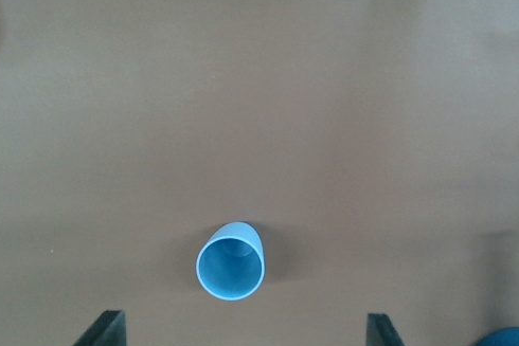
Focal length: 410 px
is the gripper right of the sky-blue cup @ (230, 261)
Reply YES or NO.
=> YES
From the tips of the fingers, how far forward along the approach axis is the sky-blue cup @ (230, 261)? A rough figure will do.
=> 379 mm
